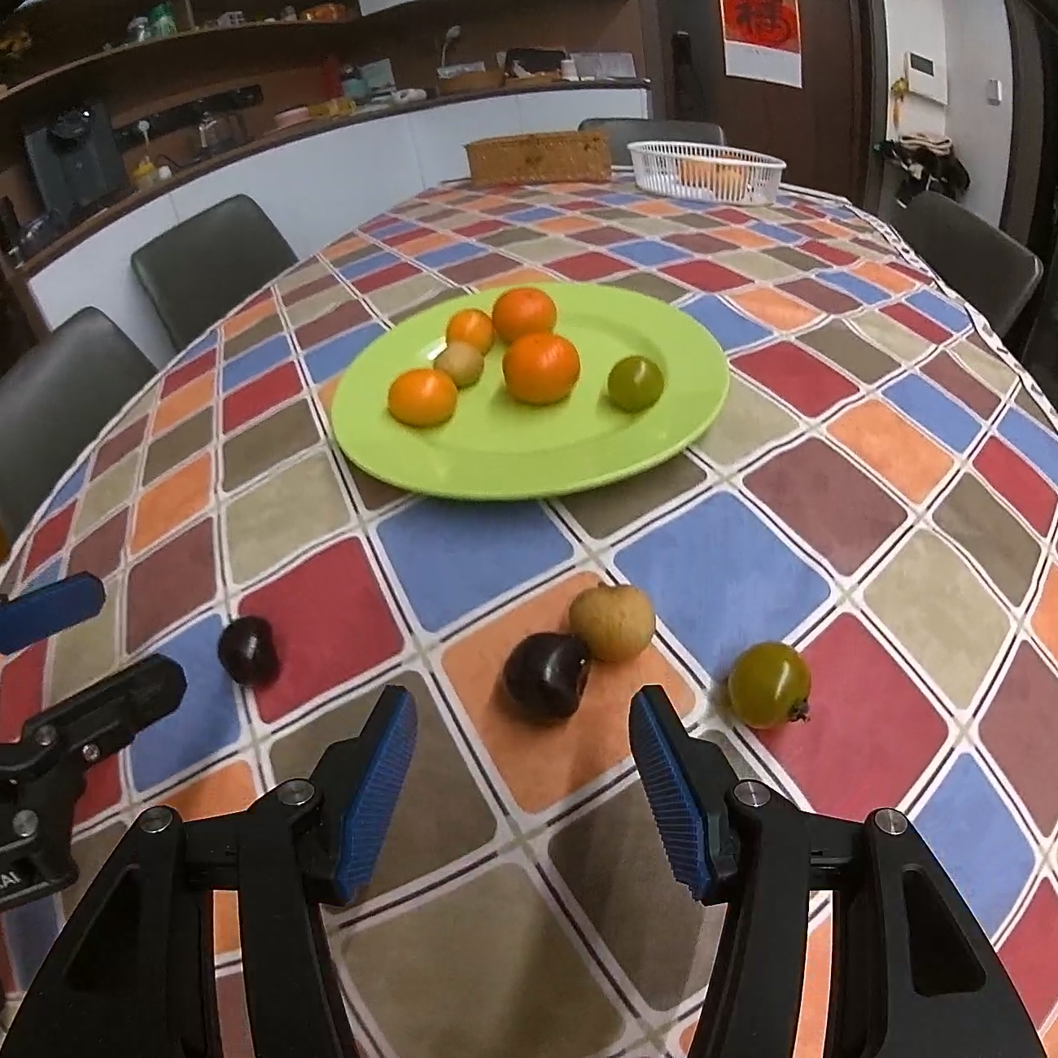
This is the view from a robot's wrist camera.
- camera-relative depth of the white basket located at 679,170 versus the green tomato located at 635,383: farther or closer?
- Farther.
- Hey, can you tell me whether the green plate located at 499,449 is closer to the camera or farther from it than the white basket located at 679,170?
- Closer.
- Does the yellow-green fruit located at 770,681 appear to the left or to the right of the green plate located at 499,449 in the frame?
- Right.
